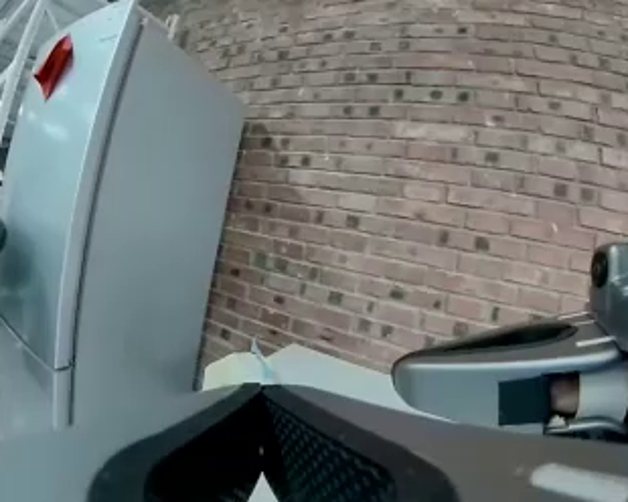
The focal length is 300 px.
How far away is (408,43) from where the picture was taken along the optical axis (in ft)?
2.808

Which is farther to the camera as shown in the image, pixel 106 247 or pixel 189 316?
pixel 189 316

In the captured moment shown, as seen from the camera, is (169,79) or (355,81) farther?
(355,81)

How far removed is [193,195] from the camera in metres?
0.798

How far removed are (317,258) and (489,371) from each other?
2.676 ft

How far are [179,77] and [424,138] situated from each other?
2.244 feet

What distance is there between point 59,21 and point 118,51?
991 mm

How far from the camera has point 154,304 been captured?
2.414ft

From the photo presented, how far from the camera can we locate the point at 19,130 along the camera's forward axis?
1.903ft

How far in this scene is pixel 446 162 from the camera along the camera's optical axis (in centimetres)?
82.1

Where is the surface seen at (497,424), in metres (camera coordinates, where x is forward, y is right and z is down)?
(0.115, 0.079, 0.072)

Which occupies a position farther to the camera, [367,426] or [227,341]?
[227,341]

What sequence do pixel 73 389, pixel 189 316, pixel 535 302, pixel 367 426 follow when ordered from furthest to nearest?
pixel 189 316
pixel 535 302
pixel 73 389
pixel 367 426

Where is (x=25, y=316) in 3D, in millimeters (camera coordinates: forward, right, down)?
(515, -664, 167)

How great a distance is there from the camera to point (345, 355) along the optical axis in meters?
0.888

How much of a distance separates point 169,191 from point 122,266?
22.5 centimetres

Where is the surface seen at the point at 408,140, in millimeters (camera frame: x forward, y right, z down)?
(856, 278, -314)

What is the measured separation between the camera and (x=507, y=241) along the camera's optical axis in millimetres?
766

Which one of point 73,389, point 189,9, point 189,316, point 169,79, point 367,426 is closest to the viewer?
point 367,426

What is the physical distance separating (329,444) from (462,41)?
1.100m

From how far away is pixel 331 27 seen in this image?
0.940m

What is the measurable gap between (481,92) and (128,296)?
1098mm

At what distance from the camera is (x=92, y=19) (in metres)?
0.488
